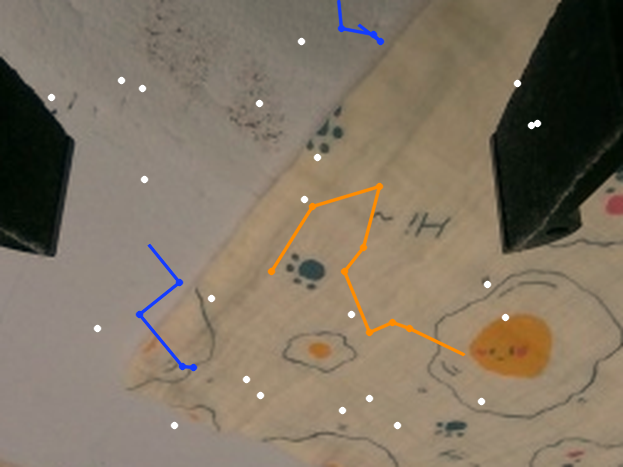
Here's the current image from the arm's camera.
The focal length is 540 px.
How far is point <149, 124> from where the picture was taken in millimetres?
Point <149, 124> sits about 173 mm away.

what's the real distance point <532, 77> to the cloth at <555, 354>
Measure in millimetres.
It comes to 165 mm.

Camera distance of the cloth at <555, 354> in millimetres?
216 mm from the camera.

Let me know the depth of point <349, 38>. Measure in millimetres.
148 mm or so.

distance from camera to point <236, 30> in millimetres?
Looks like 151 mm.

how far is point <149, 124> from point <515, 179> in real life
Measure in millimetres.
About 120 mm apart.

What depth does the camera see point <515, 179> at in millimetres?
Estimated at 94 mm.

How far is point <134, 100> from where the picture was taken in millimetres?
168 mm from the camera.

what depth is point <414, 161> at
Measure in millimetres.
Roughly 169 mm from the viewpoint.

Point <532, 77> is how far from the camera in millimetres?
Point <532, 77> sits about 85 mm away.

